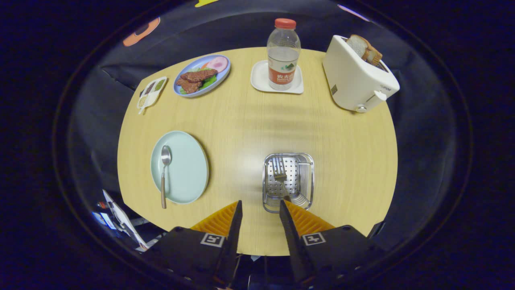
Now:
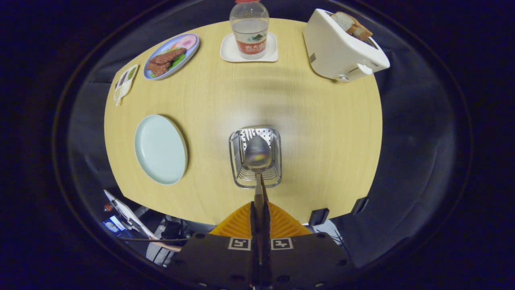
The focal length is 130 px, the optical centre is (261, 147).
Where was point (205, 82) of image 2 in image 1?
[235, 108]
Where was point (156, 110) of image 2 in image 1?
[181, 127]
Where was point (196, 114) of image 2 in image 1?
[224, 138]
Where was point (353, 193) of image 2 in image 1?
[371, 218]
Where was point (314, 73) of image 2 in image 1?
[336, 106]
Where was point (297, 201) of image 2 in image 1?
hidden
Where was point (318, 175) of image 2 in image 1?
[338, 205]
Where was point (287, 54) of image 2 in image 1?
[310, 86]
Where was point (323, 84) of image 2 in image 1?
[343, 116]
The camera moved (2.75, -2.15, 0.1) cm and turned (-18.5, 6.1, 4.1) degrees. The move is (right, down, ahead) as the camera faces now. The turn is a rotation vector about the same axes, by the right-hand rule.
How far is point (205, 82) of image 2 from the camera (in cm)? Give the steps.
In image 1: (235, 108)
Lens distortion: too large to triangulate
Depth ≈ 25.4 cm
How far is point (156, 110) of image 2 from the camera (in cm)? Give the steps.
In image 1: (181, 127)
Lens distortion: too large to triangulate
Depth ≈ 25.8 cm
